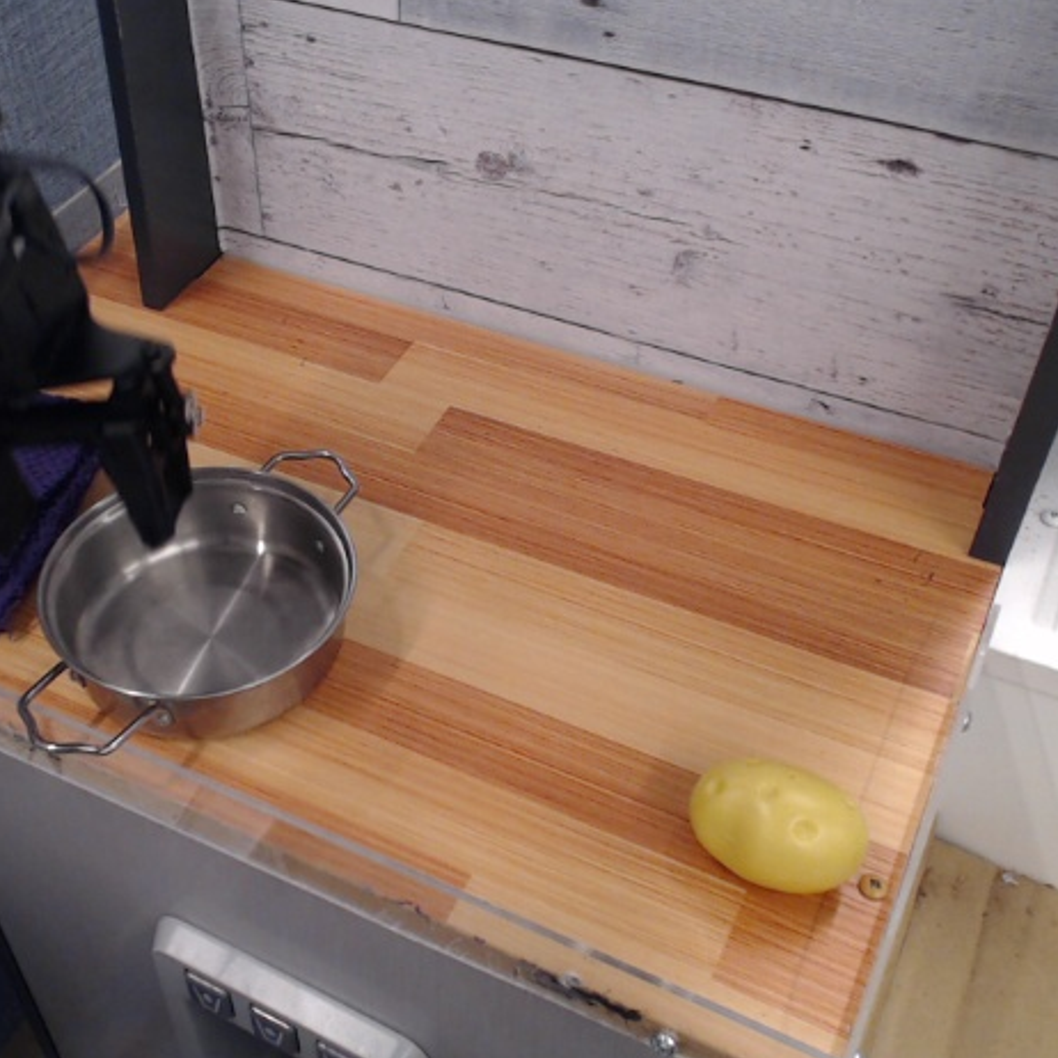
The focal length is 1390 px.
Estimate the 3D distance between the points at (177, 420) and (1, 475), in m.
0.078
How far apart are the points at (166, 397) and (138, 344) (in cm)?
1.6
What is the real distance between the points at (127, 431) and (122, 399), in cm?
1.0
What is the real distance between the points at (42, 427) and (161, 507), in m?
0.041
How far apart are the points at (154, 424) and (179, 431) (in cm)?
0.7
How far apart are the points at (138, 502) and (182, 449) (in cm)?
2.4
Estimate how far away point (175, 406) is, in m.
0.396
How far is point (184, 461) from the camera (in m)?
0.428
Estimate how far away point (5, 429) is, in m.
0.410
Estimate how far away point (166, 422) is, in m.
0.398
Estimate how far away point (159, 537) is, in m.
0.422
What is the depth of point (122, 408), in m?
0.394
